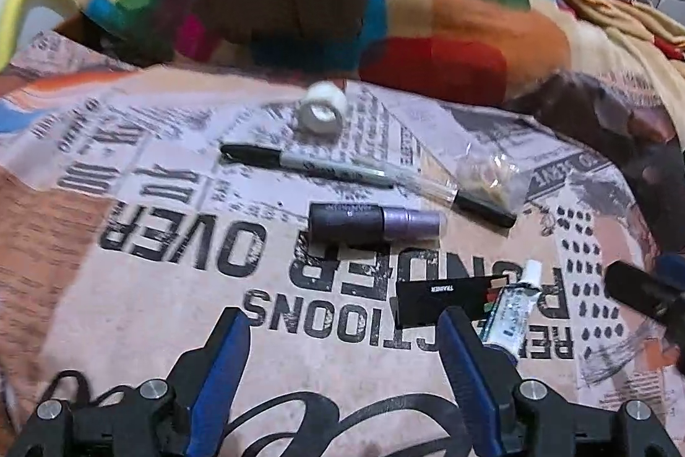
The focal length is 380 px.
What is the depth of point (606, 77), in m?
0.385
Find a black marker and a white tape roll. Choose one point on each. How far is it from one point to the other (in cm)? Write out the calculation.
Black marker: pixel (307, 165), depth ≈ 27.0 cm
White tape roll: pixel (322, 106), depth ≈ 27.9 cm
Difference across the image ≈ 4.8 cm
Depth difference = 27.9 - 27.0 = 0.9 cm
Distance = sqrt(difference across the image^2 + depth difference^2) = sqrt(4.8^2 + 0.9^2) = 4.9 cm
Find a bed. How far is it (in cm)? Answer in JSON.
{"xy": [158, 11], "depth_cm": 47.8}
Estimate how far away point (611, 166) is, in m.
0.330
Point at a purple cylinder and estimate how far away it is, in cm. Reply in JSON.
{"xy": [375, 223], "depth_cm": 22.5}
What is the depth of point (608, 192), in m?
0.304
